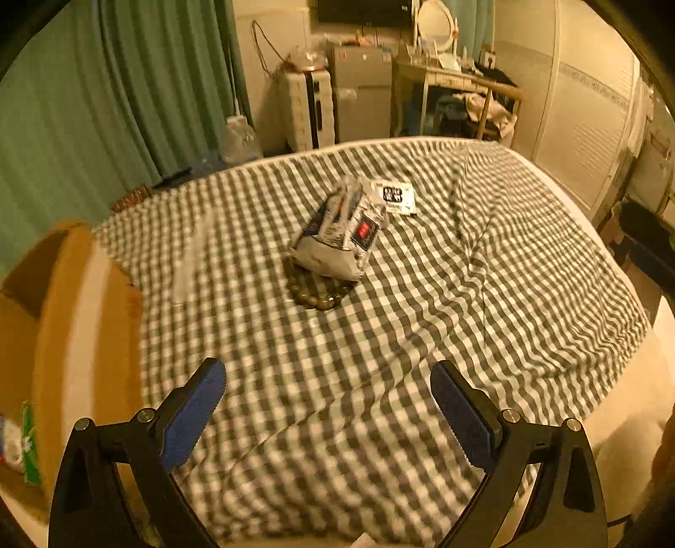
Operator: what is the distance from camera to the spot at pixel (360, 114) minus the distance to the spot at pixel (387, 210)
(Unit: centimeters) Leave out the unit.
Robot: 106
Operator: How far back from the lens is the spot at pixel (243, 167) (centimeters)? Leave out the unit.
Robot: 41
Operator: What distance is there between the spot at pixel (404, 200) and the spot at pixel (397, 179) (centimeters)? Leave out the unit.
Robot: 5
Operator: distance camera the spot at pixel (404, 200)
(Unit: centimeters) Leave out the unit.
Robot: 34
Operator: Depth estimate for the spot at pixel (397, 179), please. (Unit: centimeters) Leave out the unit.
Robot: 37
Operator: Tell me how far it is between the spot at pixel (312, 168) and the spot at pixel (243, 167). (Unit: centimeters) Leave out the unit.
Robot: 13
Operator: How far is the spot at pixel (375, 185) from where the picture was taken (centimeters)? Leave out the unit.
Robot: 35
Operator: The spot at pixel (312, 168) closer than 90cm to the lens? Write 1 for yes and 0 for no.
Robot: 1
